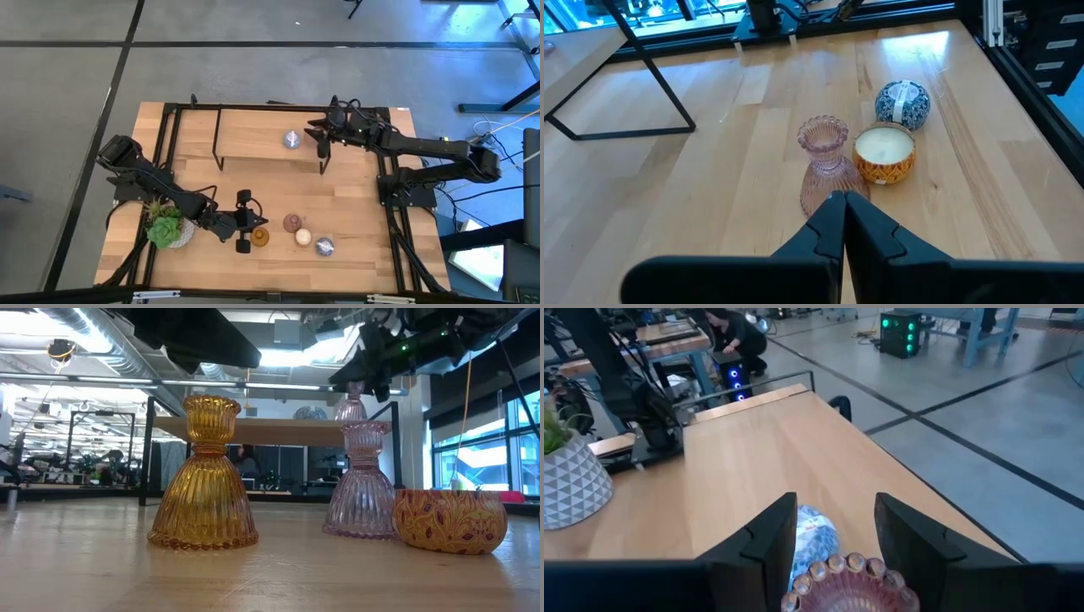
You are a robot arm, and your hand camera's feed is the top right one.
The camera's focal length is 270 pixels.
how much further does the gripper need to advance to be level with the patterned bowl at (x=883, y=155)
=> 14.7 cm.
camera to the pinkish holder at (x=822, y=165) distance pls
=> 22.2 cm.
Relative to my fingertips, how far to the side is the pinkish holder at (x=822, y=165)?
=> Left: 0.5 cm.
